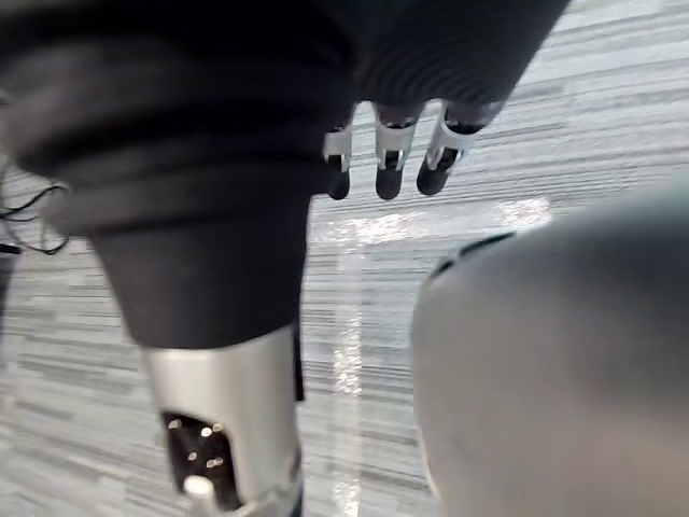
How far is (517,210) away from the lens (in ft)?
1.779

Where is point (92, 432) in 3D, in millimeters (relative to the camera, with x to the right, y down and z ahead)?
(-627, 418, 829)

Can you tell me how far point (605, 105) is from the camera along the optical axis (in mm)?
521

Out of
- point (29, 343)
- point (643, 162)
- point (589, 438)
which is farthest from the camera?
point (29, 343)

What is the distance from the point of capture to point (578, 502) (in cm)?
6.6

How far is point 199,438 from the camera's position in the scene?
0.053m

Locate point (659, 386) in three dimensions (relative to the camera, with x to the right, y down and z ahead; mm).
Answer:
(62, 22, 61)

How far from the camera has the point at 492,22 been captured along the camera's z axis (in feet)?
0.180

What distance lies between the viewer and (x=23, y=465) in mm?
919

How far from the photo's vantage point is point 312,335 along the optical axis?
642 millimetres

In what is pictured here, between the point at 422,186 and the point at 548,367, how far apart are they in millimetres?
134

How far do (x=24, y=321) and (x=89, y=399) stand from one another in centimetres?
41.8

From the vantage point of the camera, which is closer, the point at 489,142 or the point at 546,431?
the point at 546,431

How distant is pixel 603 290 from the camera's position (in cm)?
7.3

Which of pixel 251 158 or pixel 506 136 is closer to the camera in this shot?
pixel 251 158

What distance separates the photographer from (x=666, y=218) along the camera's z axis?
74 millimetres

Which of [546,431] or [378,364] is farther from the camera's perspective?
[378,364]

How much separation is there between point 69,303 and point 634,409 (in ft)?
3.978

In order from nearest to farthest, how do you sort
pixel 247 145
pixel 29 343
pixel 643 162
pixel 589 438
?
1. pixel 247 145
2. pixel 589 438
3. pixel 643 162
4. pixel 29 343

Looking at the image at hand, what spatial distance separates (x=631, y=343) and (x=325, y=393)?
595 mm

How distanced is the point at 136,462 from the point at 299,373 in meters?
0.938

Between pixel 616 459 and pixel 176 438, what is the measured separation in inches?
3.25

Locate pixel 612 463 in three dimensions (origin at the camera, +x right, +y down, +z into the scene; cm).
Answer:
(5.5, 3.8, 6.3)
